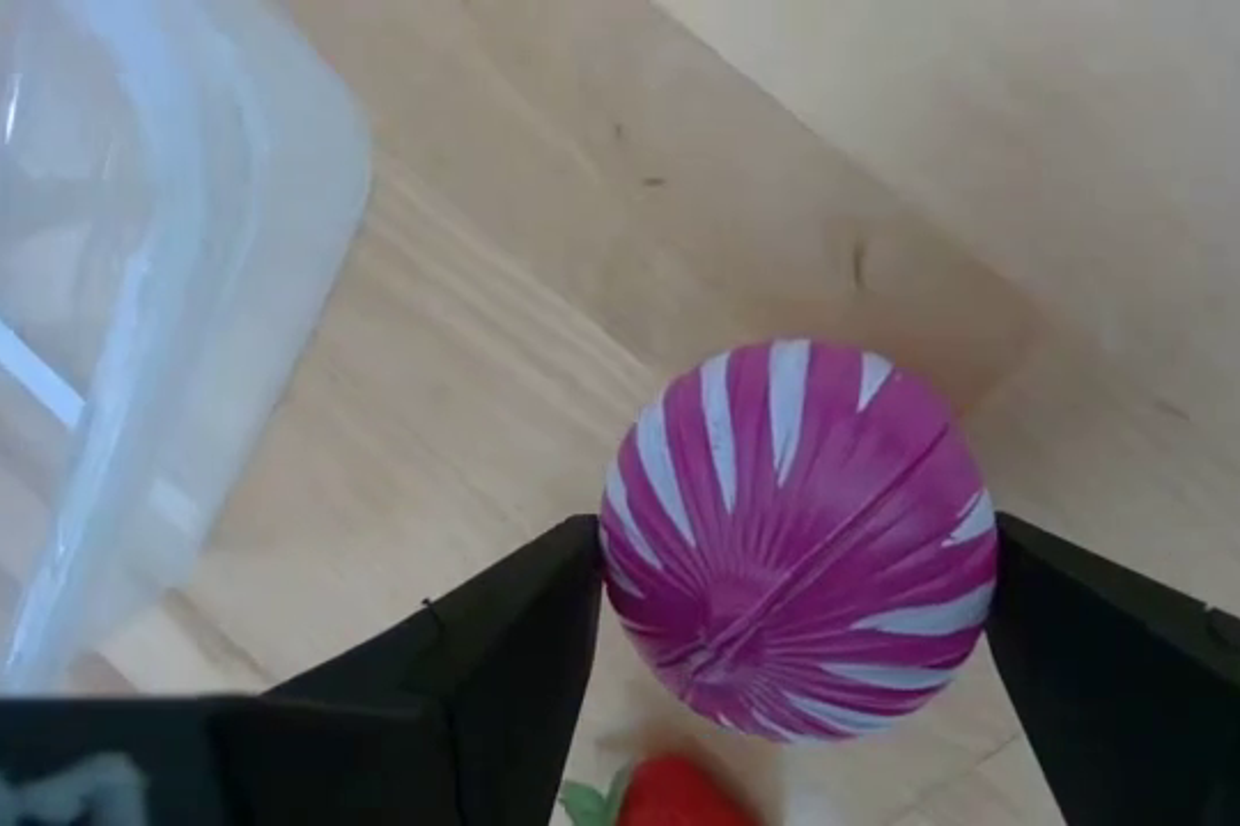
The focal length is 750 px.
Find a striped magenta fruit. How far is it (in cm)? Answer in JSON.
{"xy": [800, 538], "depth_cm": 8.7}
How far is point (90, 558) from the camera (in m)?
0.208
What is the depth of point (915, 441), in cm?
8.9
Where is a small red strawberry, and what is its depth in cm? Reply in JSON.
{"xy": [669, 792], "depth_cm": 14.4}
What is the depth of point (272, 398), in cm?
16.5
